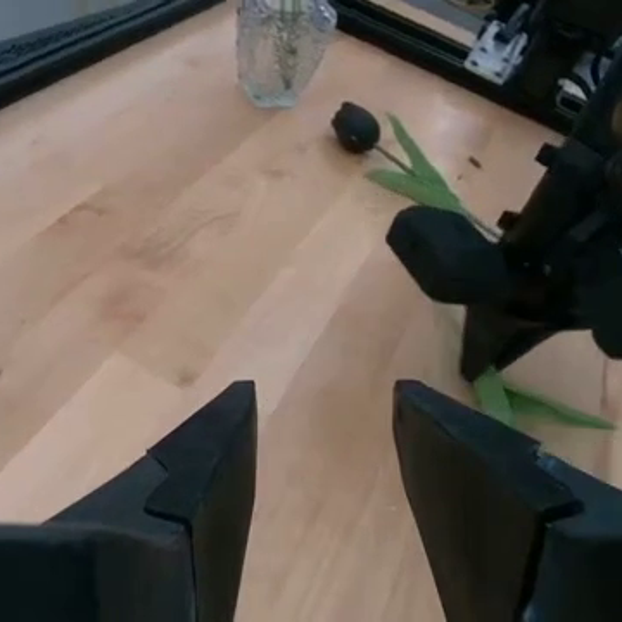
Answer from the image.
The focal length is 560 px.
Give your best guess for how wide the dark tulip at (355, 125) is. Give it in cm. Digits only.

4.0

